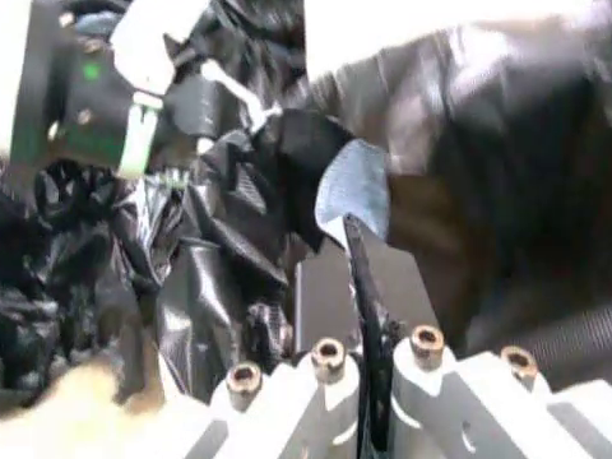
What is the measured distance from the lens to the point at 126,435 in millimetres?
593

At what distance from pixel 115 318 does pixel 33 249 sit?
224 millimetres

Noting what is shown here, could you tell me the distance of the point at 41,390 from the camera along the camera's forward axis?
2.097 ft

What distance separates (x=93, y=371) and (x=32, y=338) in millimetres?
106

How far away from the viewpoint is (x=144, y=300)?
61.9cm

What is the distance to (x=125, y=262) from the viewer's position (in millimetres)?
619

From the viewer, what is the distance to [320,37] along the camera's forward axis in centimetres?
73.9

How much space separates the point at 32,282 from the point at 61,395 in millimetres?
175

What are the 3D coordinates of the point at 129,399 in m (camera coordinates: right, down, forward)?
(-0.277, 0.200, 0.635)

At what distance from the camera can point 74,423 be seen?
0.60 m

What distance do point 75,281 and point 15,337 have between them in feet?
0.36

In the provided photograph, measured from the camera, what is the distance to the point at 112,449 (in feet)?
1.90

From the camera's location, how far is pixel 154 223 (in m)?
0.57

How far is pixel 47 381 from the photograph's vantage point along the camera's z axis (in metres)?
0.65

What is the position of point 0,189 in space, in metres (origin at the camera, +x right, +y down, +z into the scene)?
(-0.499, -0.049, 0.660)

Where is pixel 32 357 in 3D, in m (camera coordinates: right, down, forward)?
(-0.441, 0.155, 0.649)
